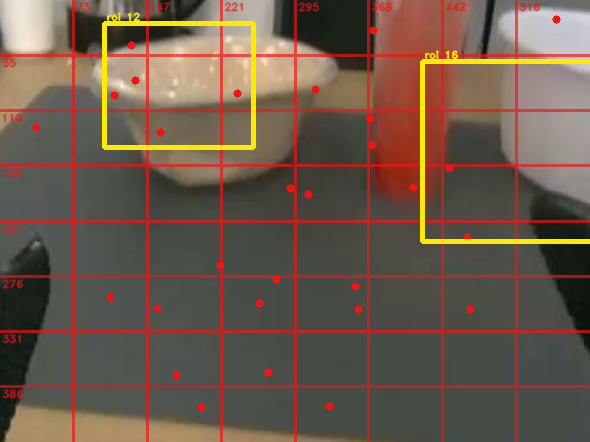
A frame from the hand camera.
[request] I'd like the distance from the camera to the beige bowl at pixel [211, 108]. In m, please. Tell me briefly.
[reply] Close to 0.403 metres.
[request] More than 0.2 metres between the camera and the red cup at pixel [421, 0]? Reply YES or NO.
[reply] YES
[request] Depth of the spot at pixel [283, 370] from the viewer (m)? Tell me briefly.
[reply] Roughly 0.303 metres from the viewpoint.
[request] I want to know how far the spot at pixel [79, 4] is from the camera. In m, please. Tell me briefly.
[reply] Its depth is about 0.710 metres.
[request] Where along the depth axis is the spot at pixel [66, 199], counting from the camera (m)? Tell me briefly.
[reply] Roughly 0.419 metres.
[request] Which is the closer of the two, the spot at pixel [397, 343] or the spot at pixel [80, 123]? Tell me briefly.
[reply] It's the spot at pixel [397, 343].
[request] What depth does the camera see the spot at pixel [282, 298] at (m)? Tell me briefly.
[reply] Roughly 0.352 metres from the viewpoint.
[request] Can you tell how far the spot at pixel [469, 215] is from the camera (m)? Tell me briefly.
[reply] Maybe 0.471 metres.
